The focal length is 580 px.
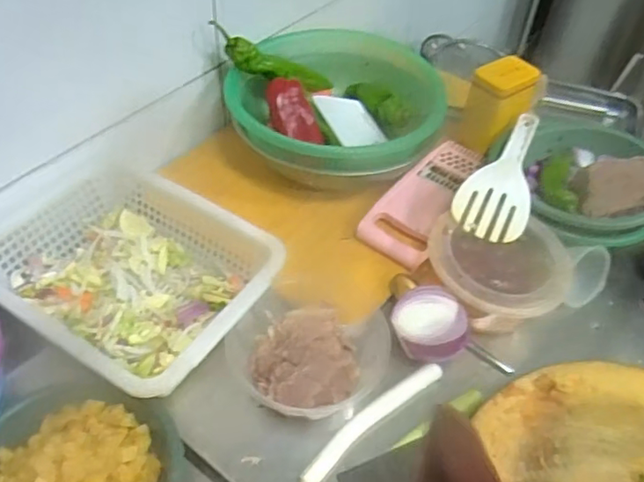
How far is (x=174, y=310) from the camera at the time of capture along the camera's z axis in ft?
2.240

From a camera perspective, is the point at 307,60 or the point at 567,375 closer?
the point at 567,375

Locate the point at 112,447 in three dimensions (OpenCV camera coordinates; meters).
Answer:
(-0.206, 0.202, 0.564)

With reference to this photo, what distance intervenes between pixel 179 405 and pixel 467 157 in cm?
55.2

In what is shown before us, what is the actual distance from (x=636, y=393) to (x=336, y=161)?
0.459 metres

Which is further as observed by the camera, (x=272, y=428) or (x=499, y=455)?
(x=272, y=428)

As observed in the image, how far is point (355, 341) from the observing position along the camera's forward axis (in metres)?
0.663

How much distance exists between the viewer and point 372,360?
61.6cm

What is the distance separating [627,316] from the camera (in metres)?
0.753

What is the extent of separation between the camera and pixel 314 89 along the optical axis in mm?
938

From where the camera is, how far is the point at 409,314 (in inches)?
25.76

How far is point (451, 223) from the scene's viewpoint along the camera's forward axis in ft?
2.337

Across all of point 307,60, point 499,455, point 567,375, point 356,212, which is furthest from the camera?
point 307,60

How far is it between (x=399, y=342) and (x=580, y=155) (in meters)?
0.421

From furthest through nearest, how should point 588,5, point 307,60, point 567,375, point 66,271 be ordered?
point 588,5, point 307,60, point 66,271, point 567,375

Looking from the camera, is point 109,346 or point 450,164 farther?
point 450,164

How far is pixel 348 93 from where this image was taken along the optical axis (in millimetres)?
963

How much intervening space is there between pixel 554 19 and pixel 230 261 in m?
1.654

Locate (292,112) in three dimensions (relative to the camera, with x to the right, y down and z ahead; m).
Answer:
(-0.042, -0.182, 0.811)

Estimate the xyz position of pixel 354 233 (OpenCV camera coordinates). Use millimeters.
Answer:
(45, -10, 781)

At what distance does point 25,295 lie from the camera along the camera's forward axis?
66.6 cm

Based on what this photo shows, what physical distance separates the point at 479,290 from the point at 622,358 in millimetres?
213

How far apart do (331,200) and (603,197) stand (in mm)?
360
